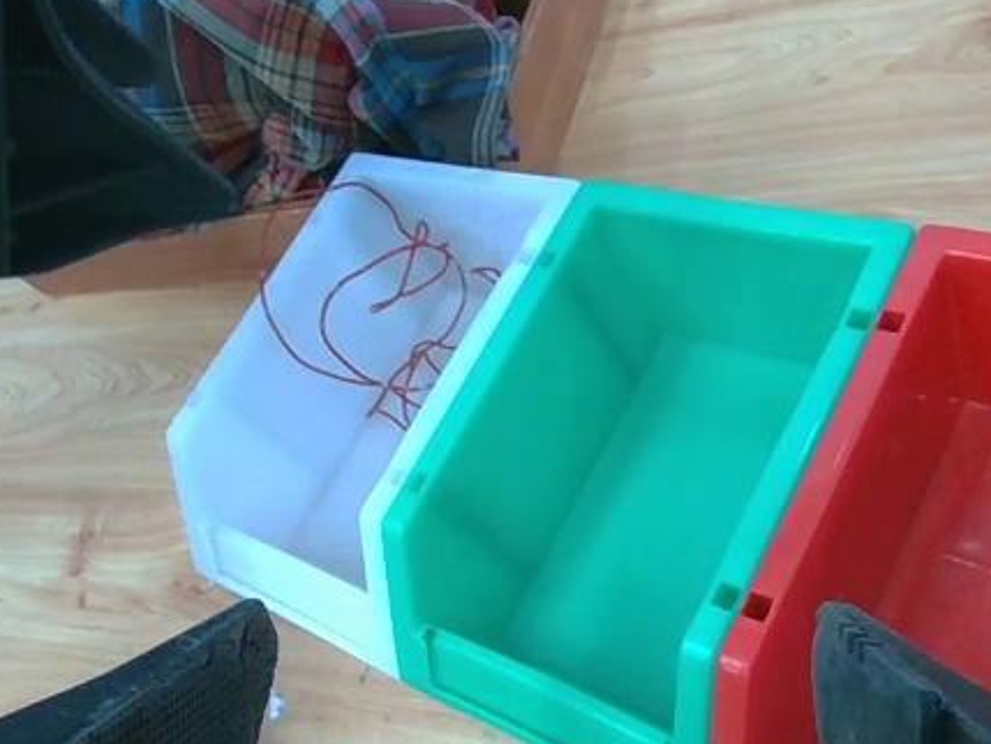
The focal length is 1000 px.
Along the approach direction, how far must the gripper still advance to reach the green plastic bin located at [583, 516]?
160 millimeters
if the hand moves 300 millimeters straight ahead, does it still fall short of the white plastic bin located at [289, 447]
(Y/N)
N
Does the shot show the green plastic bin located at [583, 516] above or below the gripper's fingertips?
above
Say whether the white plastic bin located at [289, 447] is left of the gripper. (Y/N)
Y
